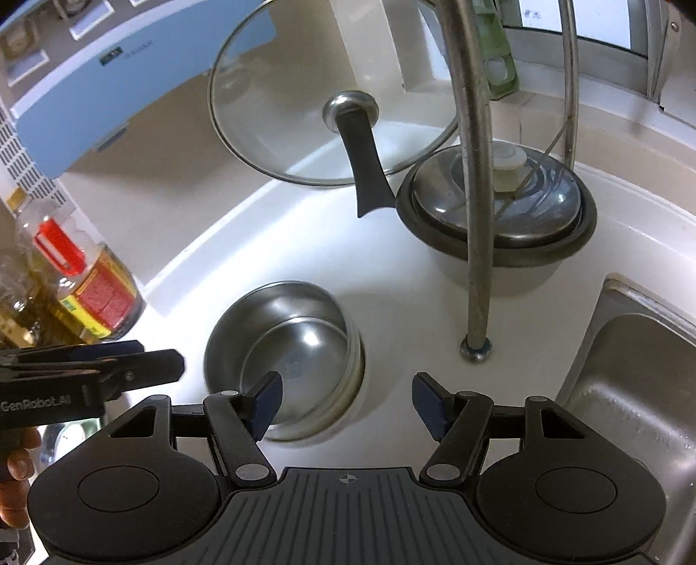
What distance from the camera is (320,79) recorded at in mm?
439

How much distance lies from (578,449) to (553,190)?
0.853ft

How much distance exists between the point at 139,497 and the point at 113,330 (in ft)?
1.64

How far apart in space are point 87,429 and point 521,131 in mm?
726

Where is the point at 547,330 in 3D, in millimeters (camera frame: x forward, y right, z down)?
(261, 195, 30)

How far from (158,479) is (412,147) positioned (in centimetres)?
53.0

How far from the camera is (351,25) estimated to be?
38.9 cm

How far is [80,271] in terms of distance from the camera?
0.35 meters

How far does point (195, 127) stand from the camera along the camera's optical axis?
0.35 metres

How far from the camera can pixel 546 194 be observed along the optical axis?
232 mm

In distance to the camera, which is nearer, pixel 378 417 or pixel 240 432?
pixel 240 432

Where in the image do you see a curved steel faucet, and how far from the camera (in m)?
(473, 196), 0.153 m

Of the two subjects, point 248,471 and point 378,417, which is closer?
point 248,471

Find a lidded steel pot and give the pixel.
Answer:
(500, 217)

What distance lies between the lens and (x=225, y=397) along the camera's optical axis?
9.1cm

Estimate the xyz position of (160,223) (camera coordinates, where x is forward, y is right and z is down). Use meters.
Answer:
(0.378, -0.241, -0.102)

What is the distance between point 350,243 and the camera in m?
0.41

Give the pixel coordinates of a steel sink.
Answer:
(630, 391)

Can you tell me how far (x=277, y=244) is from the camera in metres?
0.46

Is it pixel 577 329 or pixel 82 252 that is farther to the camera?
pixel 82 252
